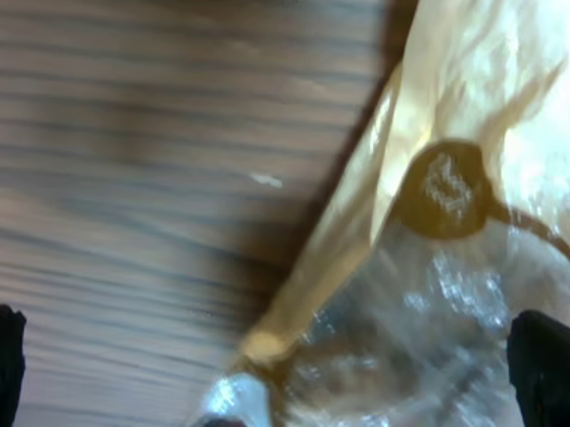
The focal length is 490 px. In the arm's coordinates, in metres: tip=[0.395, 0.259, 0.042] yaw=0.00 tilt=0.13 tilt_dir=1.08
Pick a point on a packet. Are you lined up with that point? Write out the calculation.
Packet: pixel (566, 112)
Going straight down, the gripper lands at: (268, 230)
Offset right in the picture ≈ 0.080 m
Offset up in the picture ≈ 0.034 m
Picture right, in the arm's axes = (cos(yaw), sin(yaw)) = (cos(0.00), sin(0.00)) = (1.000, 0.000)
Picture up, in the arm's axes = (-sin(yaw), cos(yaw)) = (0.000, 1.000)
Move = offset right × picture right + offset up × picture up = 0.080 × (1.000, 0.000) + 0.034 × (0.000, 1.000) = (0.080, 0.034) m
Target = tip + move = (0.395, 0.259) + (0.080, 0.034) = (0.475, 0.293) m
Distance to move = √(0.080² + 0.034²) = 0.087 m
Lined up (within 0.02 m)? 0.087 ≥ 0.02, so no
